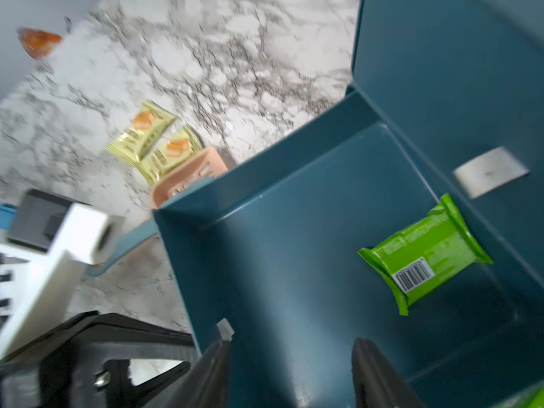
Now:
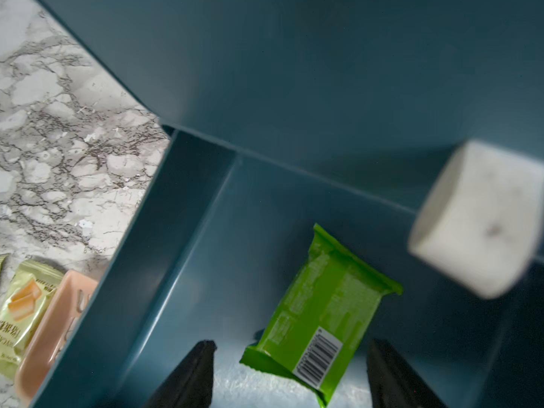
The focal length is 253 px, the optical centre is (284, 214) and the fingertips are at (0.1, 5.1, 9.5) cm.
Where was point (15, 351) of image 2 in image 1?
[159, 172]
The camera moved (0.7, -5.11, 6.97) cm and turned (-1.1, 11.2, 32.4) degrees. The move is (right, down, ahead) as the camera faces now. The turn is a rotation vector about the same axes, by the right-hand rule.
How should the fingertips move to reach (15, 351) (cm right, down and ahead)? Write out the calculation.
Match in image 1: (159, 172)
Lens distortion: small, but non-square pixels can throw off triangulation
Depth by eye ~ 20.8 cm
Right of the camera ~ -22.3 cm
Down from the camera ~ 10.6 cm
From the fingertips = (right, down, depth) - fingertips = (-22.3, 10.6, 20.8) - (0.1, 5.1, 9.5) = (-22.4, 5.5, 11.3) cm
If I closed now, would that point be between the fingertips? no
